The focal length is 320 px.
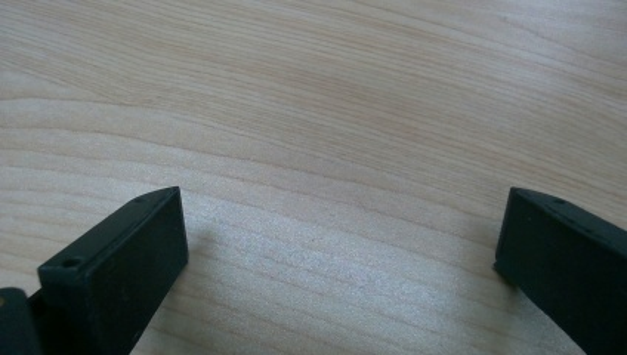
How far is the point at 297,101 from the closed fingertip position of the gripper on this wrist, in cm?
4.0

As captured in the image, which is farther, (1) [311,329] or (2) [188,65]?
(2) [188,65]

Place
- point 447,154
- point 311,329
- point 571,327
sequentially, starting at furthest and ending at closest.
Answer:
point 447,154 → point 311,329 → point 571,327

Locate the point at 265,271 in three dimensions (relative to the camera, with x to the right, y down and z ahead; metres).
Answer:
(-0.014, 0.028, 0.095)

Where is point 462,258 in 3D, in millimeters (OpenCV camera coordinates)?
(45, 24, 97)

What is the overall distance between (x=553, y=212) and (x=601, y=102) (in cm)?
8.7

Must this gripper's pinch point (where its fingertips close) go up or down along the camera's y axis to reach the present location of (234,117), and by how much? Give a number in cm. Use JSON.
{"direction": "up", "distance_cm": 2.9}

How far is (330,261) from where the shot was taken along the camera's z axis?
0.096 m

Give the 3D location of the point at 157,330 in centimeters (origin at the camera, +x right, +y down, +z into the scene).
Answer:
(-4.3, 4.2, 8.8)

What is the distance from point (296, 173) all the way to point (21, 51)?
0.432 ft

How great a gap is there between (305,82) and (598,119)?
11.1 cm

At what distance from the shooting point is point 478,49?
13.5 centimetres

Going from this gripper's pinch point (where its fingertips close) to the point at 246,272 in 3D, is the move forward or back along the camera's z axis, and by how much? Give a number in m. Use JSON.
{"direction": "back", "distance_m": 0.018}

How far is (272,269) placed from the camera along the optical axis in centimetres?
9.5

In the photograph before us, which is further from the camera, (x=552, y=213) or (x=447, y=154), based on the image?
(x=447, y=154)

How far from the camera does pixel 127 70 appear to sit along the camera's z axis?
130mm

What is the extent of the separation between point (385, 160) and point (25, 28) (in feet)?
0.545

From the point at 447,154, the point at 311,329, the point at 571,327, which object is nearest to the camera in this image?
the point at 571,327

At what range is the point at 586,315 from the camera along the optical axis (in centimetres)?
6.2

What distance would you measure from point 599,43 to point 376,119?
0.107 m

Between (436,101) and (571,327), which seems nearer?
(571,327)

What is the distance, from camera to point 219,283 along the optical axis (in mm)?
94

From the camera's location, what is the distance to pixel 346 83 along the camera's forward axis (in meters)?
0.127

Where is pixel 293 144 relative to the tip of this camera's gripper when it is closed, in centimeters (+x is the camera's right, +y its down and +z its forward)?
(-1.6, -1.8, 0.2)

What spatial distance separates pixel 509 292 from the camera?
0.092 meters

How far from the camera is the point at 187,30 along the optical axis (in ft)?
0.461

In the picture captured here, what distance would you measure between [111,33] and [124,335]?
13.3 centimetres
